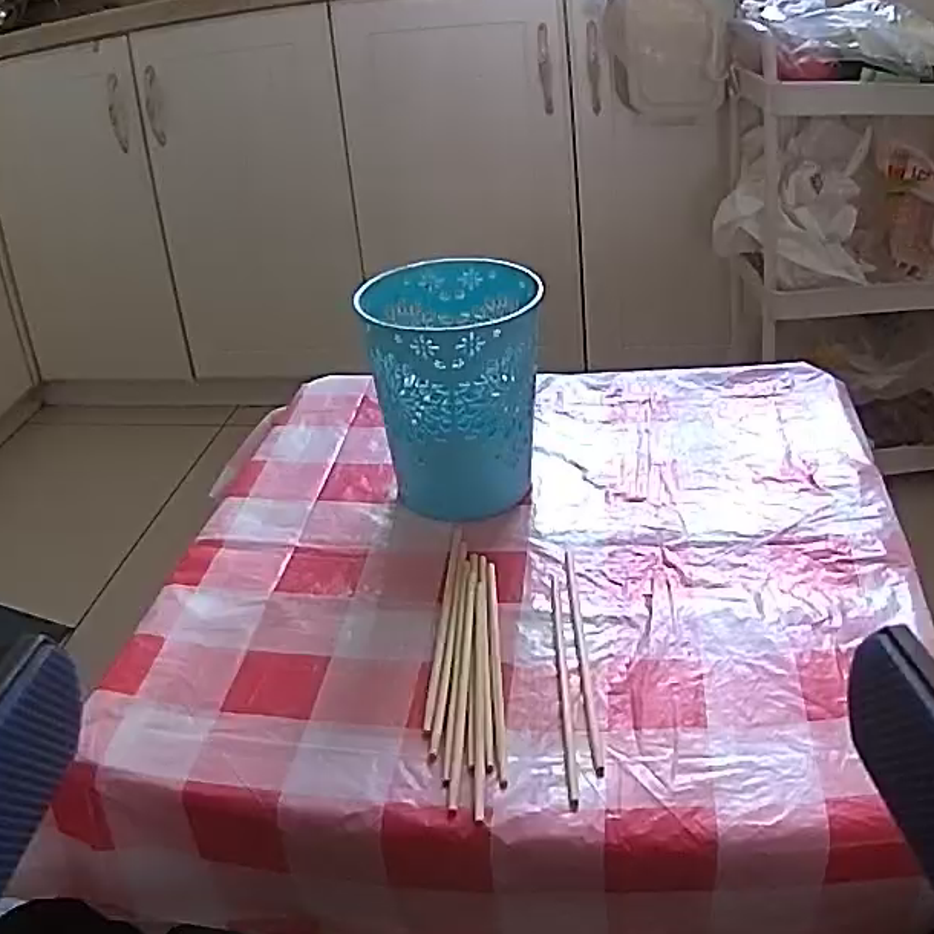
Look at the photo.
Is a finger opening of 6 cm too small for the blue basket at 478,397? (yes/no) yes
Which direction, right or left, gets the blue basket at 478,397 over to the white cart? right
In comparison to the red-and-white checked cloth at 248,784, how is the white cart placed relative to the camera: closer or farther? farther
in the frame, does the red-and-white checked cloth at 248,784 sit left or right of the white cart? left
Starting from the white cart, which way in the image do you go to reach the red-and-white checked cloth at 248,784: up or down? down
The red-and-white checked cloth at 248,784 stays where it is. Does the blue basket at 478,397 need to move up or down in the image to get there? down
